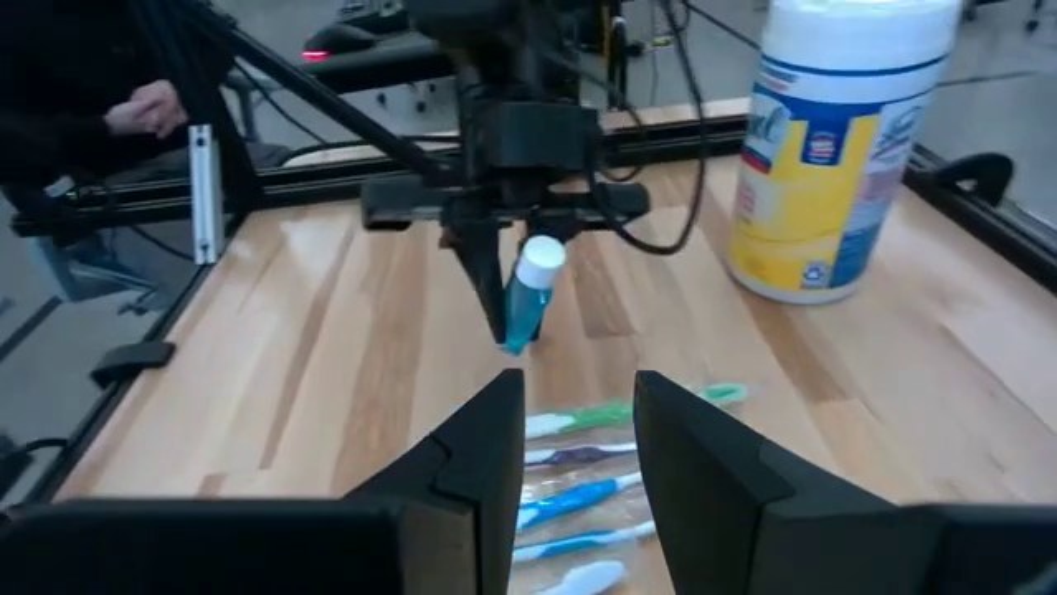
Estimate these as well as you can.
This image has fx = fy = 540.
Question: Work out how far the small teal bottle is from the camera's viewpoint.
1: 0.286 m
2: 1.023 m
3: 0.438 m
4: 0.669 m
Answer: 1

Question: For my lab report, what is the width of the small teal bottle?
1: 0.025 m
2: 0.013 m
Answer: 1

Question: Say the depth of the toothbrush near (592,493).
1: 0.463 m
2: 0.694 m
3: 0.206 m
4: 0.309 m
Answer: 4

